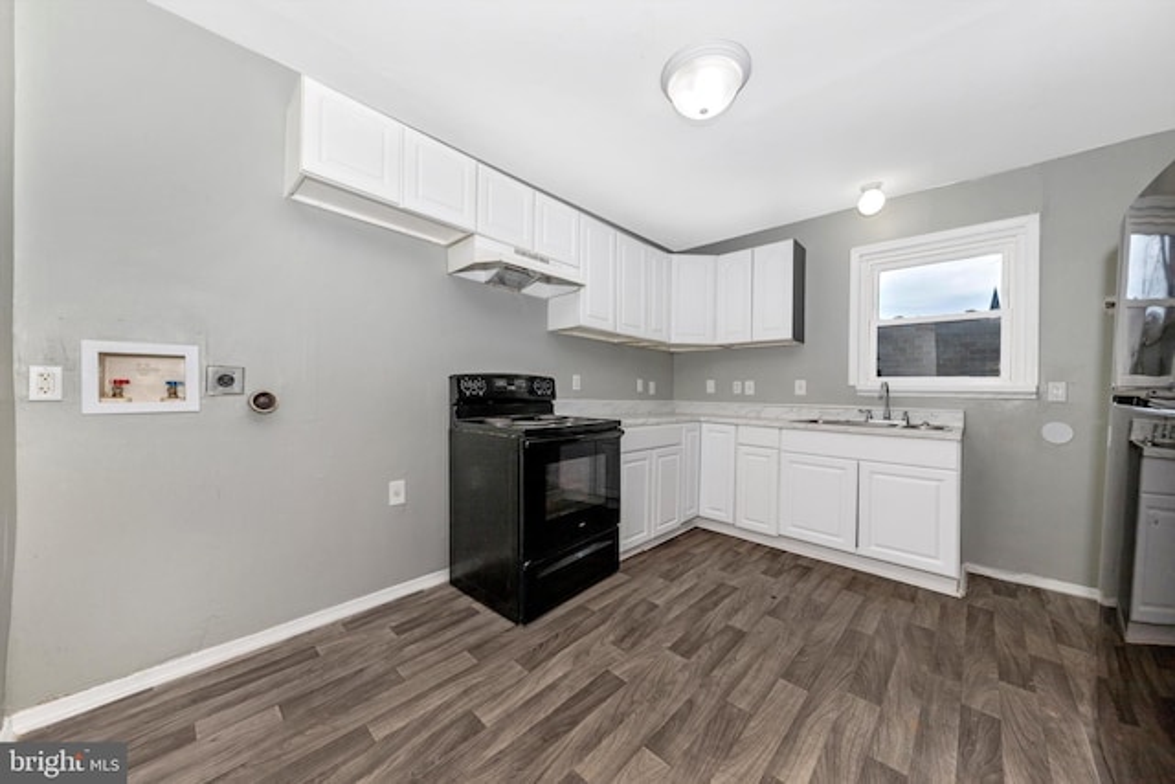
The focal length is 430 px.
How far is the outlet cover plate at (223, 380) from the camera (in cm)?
169.9
